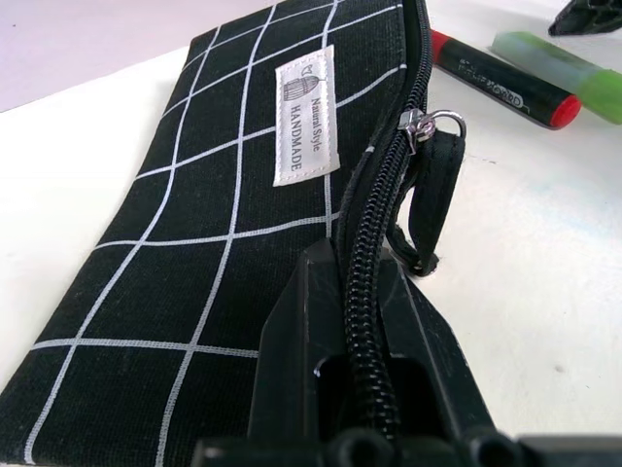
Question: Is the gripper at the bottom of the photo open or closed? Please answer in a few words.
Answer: Closed on an item

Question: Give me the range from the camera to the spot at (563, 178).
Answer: around 7.4 inches

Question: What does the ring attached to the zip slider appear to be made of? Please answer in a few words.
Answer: Silver-coloured metal

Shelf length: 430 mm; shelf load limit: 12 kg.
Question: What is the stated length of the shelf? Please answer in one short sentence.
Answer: The stated length of the shelf is 430 mm.

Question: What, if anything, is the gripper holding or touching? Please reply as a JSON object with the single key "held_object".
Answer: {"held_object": "black pouch with a white grid pattern"}

